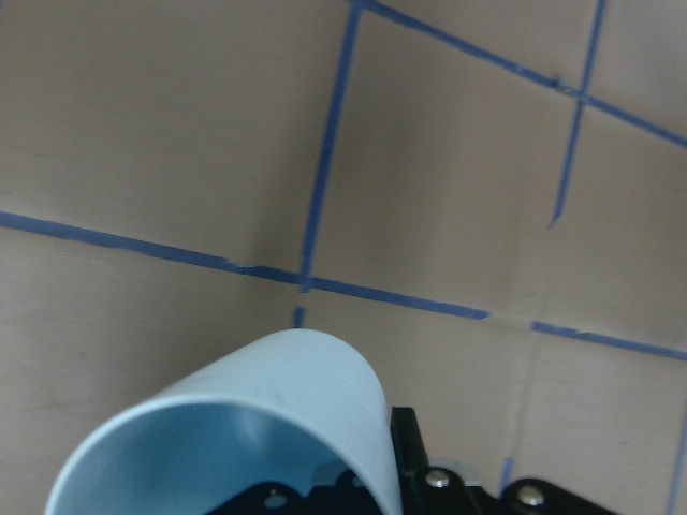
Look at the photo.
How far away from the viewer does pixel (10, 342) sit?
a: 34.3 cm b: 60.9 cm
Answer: a
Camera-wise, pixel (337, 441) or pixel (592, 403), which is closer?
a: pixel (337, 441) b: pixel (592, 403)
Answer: a
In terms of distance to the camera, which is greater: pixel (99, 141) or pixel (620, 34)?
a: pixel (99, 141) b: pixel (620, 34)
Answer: b
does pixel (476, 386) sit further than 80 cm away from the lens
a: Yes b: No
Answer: b
